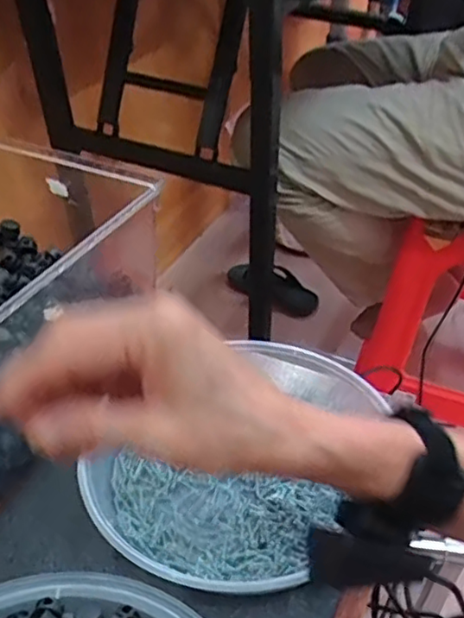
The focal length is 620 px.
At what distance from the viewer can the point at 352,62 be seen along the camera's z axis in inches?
45.88

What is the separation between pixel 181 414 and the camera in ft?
0.80

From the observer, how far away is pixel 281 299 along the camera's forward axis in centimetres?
147.3

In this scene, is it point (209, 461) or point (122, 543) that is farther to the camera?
point (122, 543)

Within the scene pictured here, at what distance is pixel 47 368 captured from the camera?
248mm

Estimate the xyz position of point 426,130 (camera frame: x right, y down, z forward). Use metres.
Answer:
(0.267, -0.230, 0.889)

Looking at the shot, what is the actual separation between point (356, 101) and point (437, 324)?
0.50 m

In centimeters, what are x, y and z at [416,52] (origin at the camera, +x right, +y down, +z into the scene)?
(31.8, -41.9, 114.4)

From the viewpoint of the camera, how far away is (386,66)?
46.86 inches

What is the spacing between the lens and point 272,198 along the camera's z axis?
96.5 centimetres

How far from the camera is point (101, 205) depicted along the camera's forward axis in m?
1.12

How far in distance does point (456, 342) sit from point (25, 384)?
149.6 cm

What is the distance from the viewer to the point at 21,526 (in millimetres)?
425

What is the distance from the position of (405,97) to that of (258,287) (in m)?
0.62

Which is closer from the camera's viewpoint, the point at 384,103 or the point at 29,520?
the point at 29,520

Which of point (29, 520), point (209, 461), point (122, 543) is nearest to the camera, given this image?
point (209, 461)

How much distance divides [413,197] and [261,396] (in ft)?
2.42

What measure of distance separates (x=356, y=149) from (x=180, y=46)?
79.6cm

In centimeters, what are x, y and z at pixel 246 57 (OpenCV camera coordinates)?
(2.3, -30.1, 86.0)

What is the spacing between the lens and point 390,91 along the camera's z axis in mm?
910

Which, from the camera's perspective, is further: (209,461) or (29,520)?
(29,520)

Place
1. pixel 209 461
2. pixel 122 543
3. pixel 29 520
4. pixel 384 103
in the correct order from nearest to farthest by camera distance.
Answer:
pixel 209 461
pixel 122 543
pixel 29 520
pixel 384 103

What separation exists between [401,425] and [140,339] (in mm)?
134
